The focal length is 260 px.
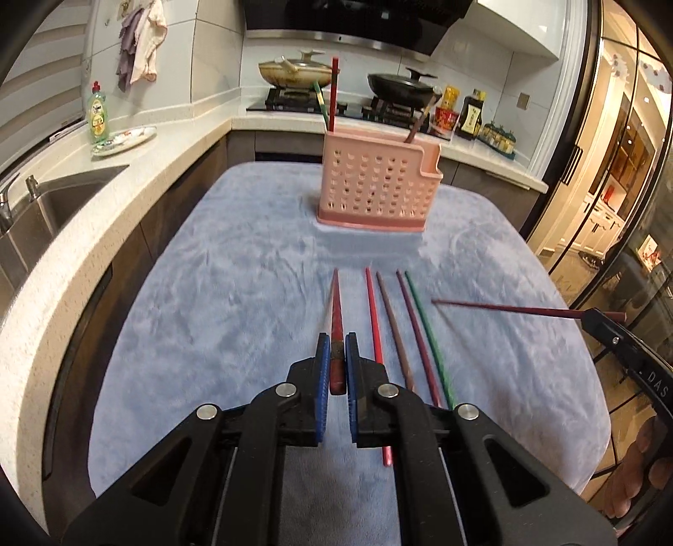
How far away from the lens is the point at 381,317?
28.6 centimetres

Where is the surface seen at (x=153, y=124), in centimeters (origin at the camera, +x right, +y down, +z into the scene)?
(-60.4, -48.6, 58.6)

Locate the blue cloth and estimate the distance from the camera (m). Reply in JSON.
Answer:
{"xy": [236, 294], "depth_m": 0.280}

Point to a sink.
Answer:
[51,210]

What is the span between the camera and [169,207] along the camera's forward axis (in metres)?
0.415

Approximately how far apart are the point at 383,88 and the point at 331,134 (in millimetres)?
760

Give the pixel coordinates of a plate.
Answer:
(124, 141)

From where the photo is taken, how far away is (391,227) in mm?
411

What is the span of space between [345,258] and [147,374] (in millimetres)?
281

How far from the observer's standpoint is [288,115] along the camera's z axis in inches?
27.74

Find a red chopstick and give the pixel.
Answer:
[337,311]

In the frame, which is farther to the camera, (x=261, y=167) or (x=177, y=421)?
(x=261, y=167)

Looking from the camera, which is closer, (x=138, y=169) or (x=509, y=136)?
(x=138, y=169)

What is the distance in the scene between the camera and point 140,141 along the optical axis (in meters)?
0.436

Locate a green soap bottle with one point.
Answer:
(98, 114)

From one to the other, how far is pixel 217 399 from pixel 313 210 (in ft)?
1.066

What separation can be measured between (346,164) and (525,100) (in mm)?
1353

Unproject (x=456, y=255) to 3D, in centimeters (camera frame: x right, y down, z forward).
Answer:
(19.4, -2.7, 39.0)

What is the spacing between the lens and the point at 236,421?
0.062 metres

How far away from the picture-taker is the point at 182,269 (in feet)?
0.962

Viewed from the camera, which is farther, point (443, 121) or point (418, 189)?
point (443, 121)

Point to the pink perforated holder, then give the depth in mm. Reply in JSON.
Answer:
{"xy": [379, 185], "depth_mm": 356}

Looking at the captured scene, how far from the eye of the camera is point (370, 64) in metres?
0.974
